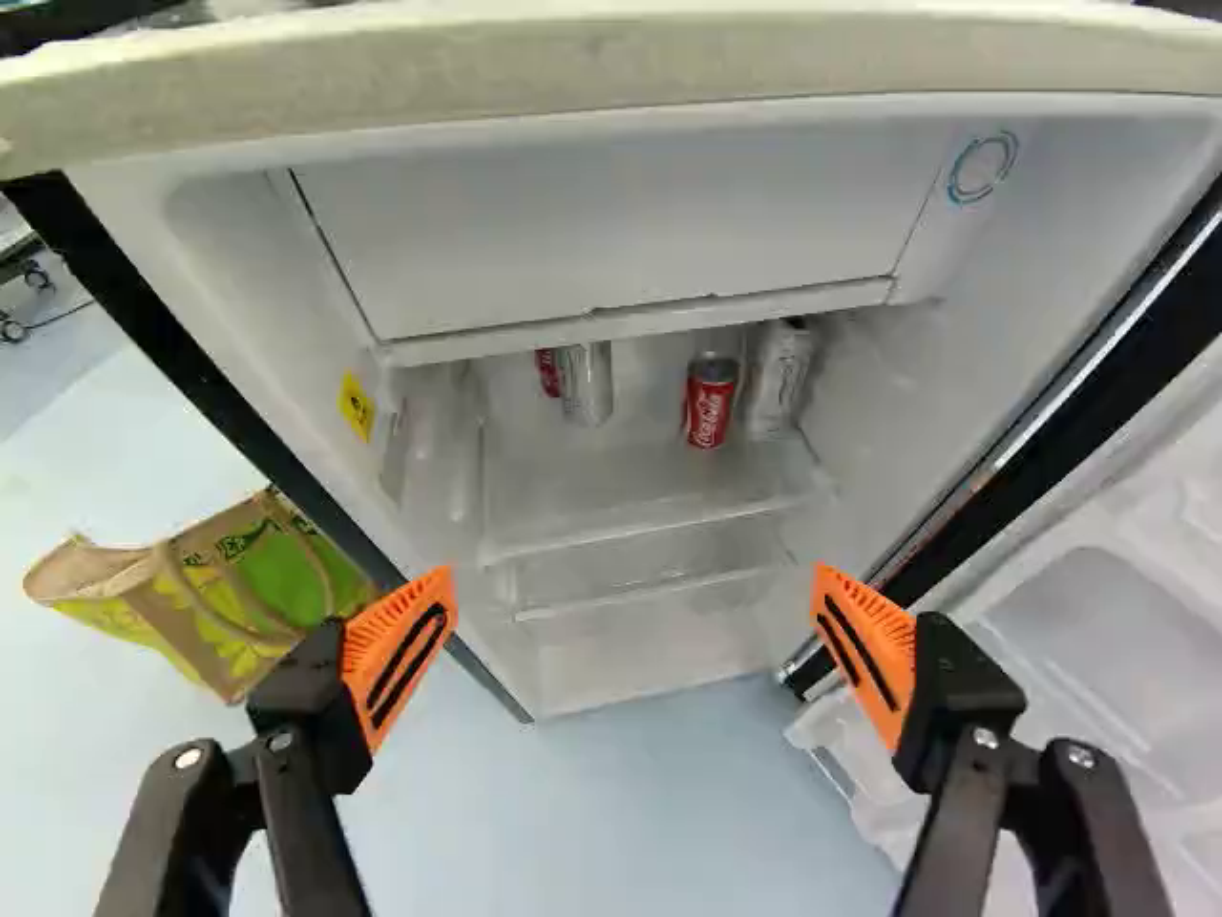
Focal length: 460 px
required jaw opening for the upright red can near (707, 405) (millimetres): 54
the upright red can near (707, 405) length estimate (millimetres): 107
lens-to-silver can near (778, 379) distance (millimetres): 475
distance camera to the upright red can near (707, 405) (millimetres): 496
